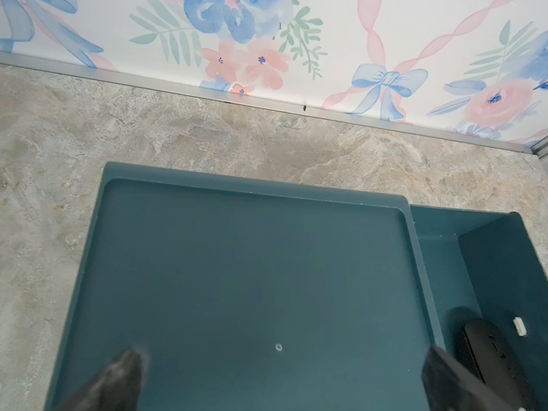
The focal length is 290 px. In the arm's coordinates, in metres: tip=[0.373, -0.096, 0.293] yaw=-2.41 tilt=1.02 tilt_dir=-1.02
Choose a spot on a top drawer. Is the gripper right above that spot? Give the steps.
Top drawer: pixel (514, 279)
Going straight down, the gripper lands at: (251, 363)
Error right in the picture ≈ 0.248 m
Error up in the picture ≈ 0.065 m
Picture right, in the arm's axes = (cos(yaw), sin(yaw)) = (cos(-2.41), sin(-2.41)) = (-0.744, -0.668)
Picture up, in the arm's axes = (-sin(yaw), cos(yaw)) = (0.668, -0.744)
Move = error right * picture right + error up * picture up = 0.248 * (-0.744, -0.668) + 0.065 * (0.668, -0.744) = (-0.141, -0.214) m
Goal = tip + move = (0.373, -0.096) + (-0.141, -0.214) = (0.232, -0.310) m
Length of the move = sqrt((-0.141)^2 + (-0.214)^2) = 0.256 m
Lined up (within 0.02 m)? 0.256 >= 0.02, so no
